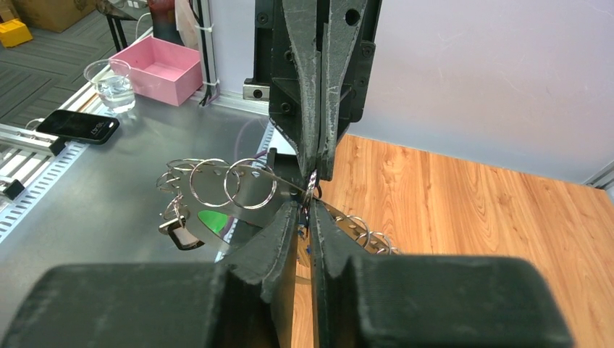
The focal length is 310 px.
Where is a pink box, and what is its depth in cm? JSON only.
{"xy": [165, 63], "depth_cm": 83.9}
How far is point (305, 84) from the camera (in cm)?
14.1
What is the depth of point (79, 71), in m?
2.128
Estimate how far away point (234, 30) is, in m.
0.677
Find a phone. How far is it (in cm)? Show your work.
Position in the image: (90, 128)
Endpoints: (44, 121), (113, 132)
Size in the image = √((113 − 44)² + (132 − 121)²) = 70 px
True size ≈ 14.6 cm
Distance from the camera = focal length × true size / size in the image = 310 × 14.6 / 70 = 64.7 cm
